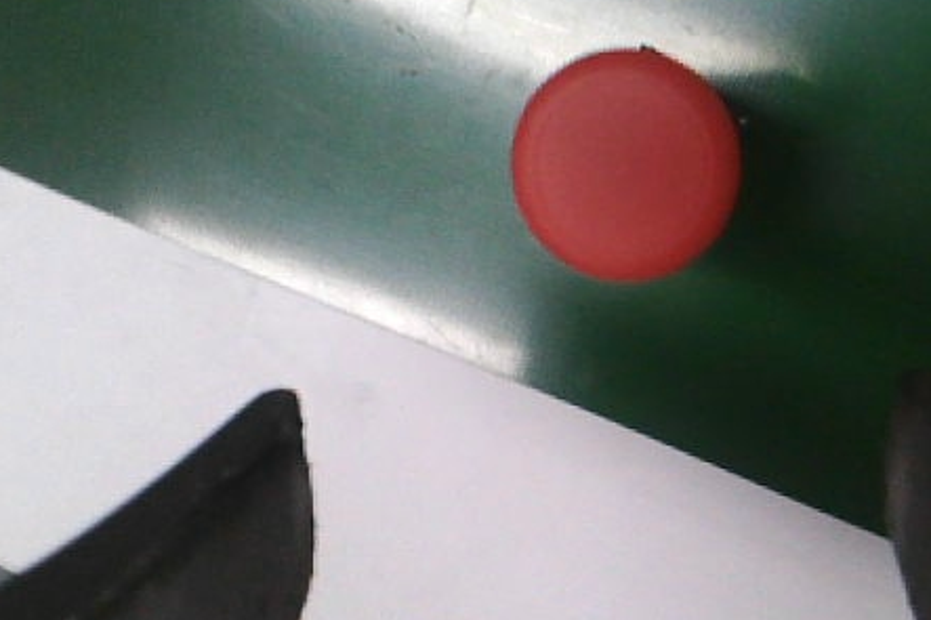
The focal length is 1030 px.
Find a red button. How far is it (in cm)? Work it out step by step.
Pixel: (625, 162)
Edges: (626, 51), (626, 280)
Apparent span = 280 − 51 = 229 px
Real span ≈ 3.7 cm
Distance from the camera = focal length × real span / apparent span = 1030 × 3.7 / 229 = 16.6 cm
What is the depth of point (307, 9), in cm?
24.9
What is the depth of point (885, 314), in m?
0.236
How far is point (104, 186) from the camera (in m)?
0.257
